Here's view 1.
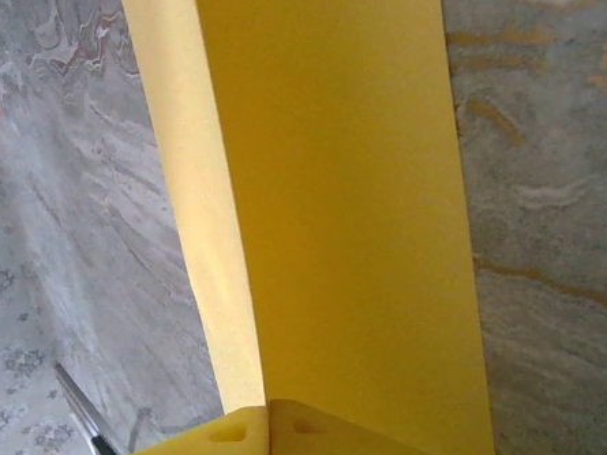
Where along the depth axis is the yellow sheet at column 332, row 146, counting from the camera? about 0.074 m
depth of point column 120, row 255 about 0.227 m
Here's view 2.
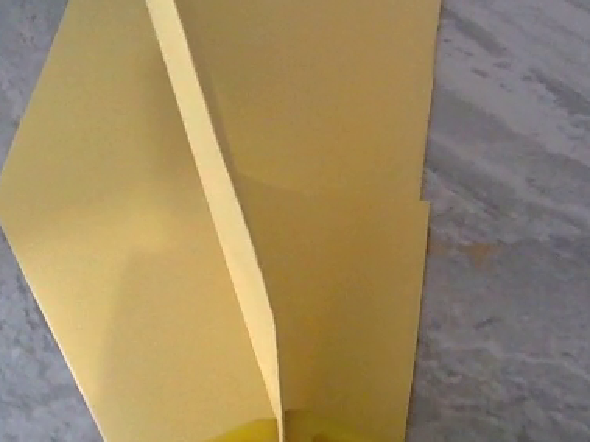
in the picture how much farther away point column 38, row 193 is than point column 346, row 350 about 0.031 m
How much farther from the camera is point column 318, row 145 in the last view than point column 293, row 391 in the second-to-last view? 0.027 m
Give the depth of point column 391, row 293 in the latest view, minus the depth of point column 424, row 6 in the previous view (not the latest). 0.035 m
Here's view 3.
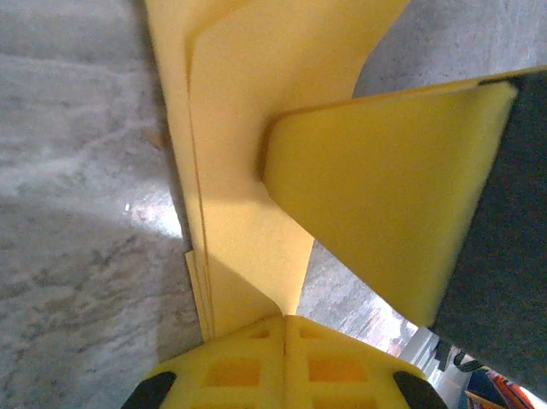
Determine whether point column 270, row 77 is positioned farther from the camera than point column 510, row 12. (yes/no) no
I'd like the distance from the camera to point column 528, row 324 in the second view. about 0.095 m
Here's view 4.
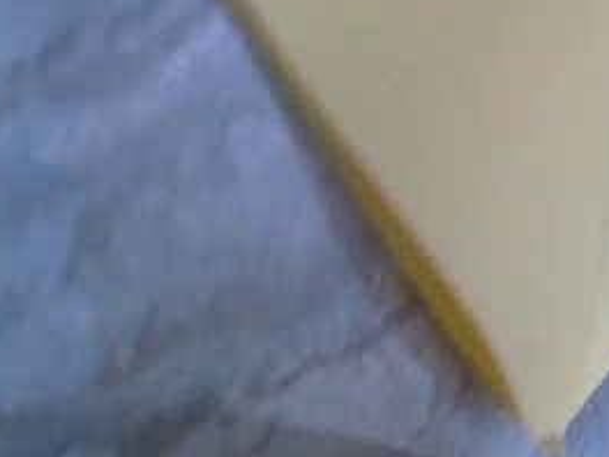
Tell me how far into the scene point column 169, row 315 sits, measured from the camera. about 0.063 m
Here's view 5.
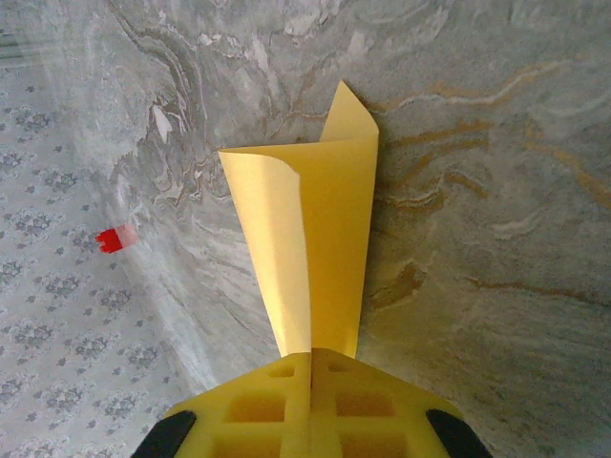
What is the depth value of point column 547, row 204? about 0.057 m
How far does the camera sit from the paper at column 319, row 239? about 0.085 m
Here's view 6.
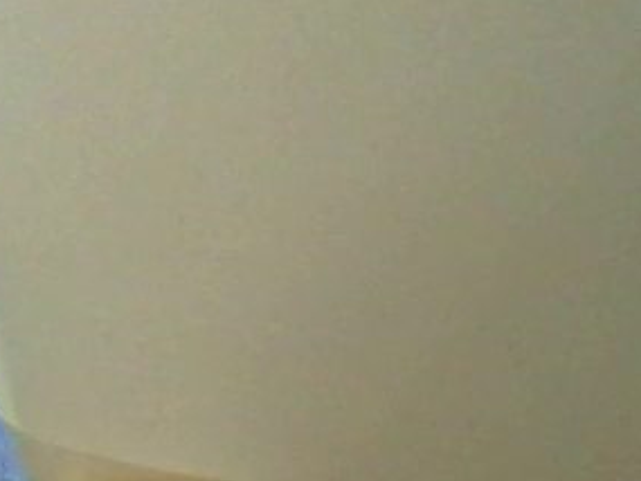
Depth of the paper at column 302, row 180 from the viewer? about 0.069 m
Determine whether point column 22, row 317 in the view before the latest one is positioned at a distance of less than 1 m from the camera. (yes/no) yes
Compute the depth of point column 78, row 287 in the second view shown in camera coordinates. about 0.120 m
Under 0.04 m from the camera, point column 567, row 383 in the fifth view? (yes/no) no
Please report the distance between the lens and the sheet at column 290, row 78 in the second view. about 0.123 m
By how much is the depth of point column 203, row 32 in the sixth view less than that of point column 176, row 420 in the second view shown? 0.034 m
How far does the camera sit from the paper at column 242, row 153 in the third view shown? about 0.065 m
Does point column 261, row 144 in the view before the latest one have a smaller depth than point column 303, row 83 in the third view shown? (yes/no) no
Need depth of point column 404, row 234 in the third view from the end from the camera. about 0.072 m
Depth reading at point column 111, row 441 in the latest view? about 0.101 m
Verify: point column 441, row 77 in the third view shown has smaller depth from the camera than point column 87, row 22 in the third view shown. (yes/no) no
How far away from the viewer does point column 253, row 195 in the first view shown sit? about 0.078 m
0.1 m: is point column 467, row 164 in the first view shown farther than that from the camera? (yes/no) no
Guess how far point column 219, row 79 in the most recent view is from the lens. about 0.072 m
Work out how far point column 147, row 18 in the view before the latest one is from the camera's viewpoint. about 0.151 m
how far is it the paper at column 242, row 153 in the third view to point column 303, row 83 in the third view about 0.021 m
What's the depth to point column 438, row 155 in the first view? about 0.073 m
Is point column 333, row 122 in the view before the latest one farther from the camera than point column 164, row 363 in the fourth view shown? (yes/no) yes
